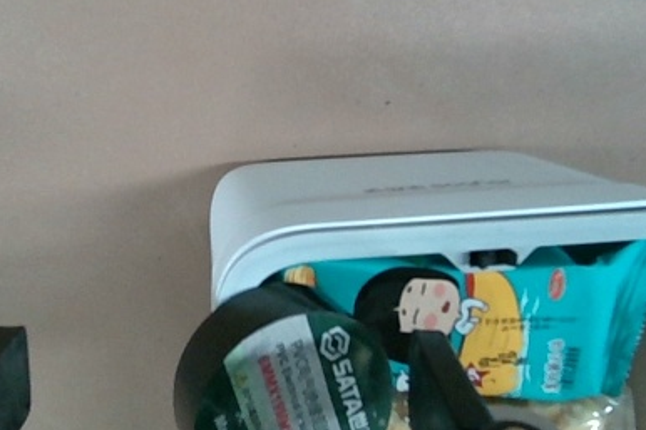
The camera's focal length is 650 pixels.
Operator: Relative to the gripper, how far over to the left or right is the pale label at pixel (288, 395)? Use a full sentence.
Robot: The TCP must translate sideways to align with the pale label at pixel (288, 395), by 0.7 in to the right.
